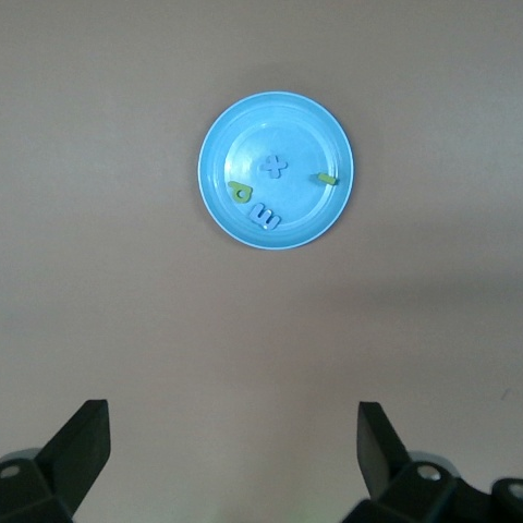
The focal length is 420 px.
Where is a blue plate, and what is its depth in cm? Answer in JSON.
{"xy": [276, 157], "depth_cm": 55.7}
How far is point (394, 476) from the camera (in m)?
0.111
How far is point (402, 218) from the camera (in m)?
0.569
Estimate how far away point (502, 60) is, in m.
0.527
